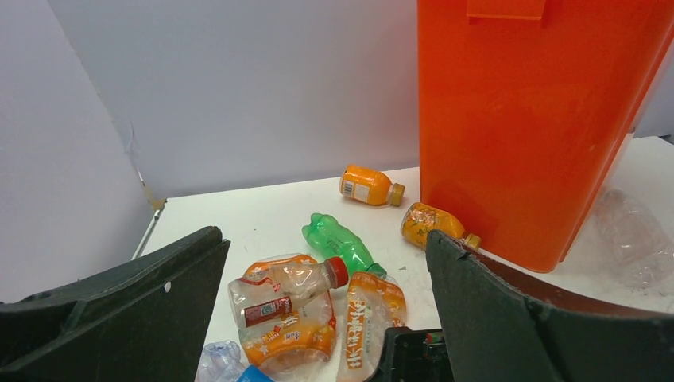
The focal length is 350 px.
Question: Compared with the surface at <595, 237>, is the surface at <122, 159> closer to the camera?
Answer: No

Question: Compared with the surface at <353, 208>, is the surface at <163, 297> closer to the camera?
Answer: Yes

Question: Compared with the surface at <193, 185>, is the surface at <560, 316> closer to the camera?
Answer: Yes

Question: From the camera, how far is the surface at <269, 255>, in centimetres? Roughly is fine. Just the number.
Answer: 58

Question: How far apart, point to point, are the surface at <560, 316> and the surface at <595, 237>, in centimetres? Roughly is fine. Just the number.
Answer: 61

